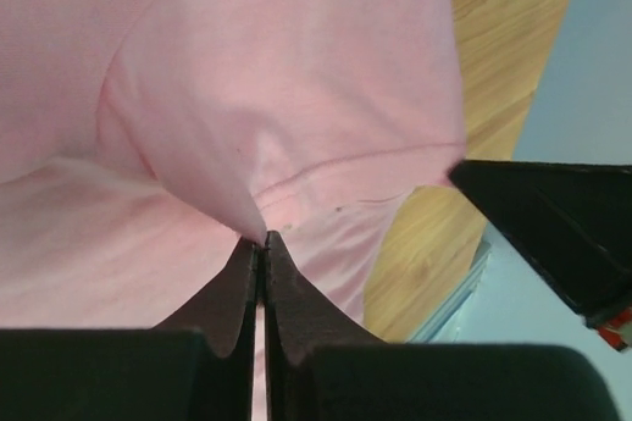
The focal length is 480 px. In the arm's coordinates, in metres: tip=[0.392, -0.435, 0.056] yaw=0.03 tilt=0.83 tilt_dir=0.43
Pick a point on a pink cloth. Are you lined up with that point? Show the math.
Pink cloth: at (127, 75)
Going straight down, the gripper lands at: (232, 223)
Offset right in the picture: about -0.018 m
Offset up in the picture: about 0.052 m
Picture right, in the arm's axes = (cos(yaw), sin(yaw)) = (cos(0.03), sin(0.03)) = (1.000, 0.030)
Picture up, in the arm's axes = (-sin(yaw), cos(yaw)) = (-0.030, 1.000)
Move = offset right * picture right + offset up * picture up = -0.018 * (1.000, 0.030) + 0.052 * (-0.030, 1.000) = (-0.020, 0.051) m
Goal = tip + move = (0.392, -0.435) + (-0.020, 0.051) = (0.372, -0.384) m
Length of the move = sqrt((-0.020)^2 + 0.051^2) = 0.055 m
Lined up (within 0.02 m)? 0.055 >= 0.02, so no
